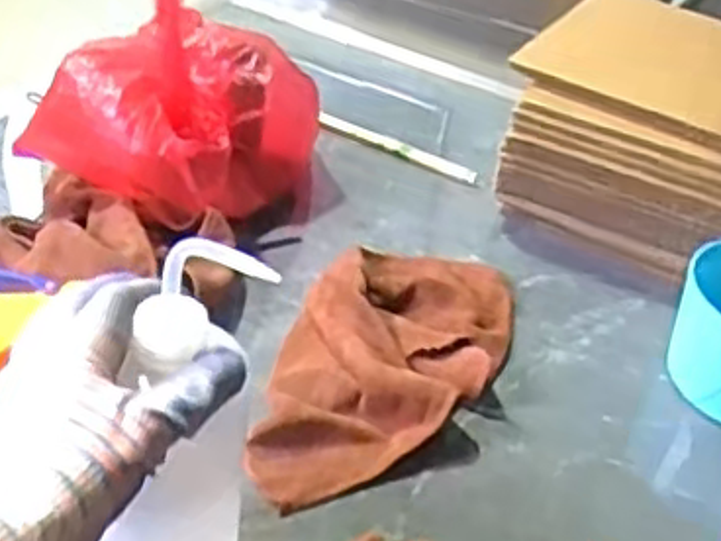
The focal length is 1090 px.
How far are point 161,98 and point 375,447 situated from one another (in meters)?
0.286

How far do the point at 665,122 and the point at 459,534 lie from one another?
333 millimetres

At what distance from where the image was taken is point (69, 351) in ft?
1.411

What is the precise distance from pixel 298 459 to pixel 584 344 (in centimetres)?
22.6

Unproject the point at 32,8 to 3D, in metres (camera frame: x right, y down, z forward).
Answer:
(-0.625, -0.499, 2.046)

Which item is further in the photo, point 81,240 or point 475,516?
point 81,240

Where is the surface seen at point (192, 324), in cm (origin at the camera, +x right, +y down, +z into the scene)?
(-7.1, 2.3, 45.7)

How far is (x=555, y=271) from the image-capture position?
2.624ft

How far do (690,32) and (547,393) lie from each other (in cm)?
34.6

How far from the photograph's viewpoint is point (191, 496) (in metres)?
0.535

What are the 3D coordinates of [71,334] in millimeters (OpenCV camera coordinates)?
(-119, 26, 442)

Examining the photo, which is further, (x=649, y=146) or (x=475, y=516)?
(x=649, y=146)

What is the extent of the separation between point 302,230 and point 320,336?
144 mm

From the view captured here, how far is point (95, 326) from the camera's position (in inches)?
17.33

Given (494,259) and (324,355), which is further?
(494,259)

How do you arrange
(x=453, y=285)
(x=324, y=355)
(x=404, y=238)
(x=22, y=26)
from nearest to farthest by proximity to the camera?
(x=324, y=355)
(x=453, y=285)
(x=404, y=238)
(x=22, y=26)

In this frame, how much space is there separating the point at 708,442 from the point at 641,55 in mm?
293

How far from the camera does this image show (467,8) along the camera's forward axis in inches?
94.56

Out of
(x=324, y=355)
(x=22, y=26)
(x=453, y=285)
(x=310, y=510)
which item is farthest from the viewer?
(x=22, y=26)

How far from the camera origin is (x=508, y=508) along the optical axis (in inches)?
24.14

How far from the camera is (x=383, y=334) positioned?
2.274 ft

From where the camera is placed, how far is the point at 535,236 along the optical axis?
2.739 feet

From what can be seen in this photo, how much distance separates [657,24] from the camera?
34.36 inches
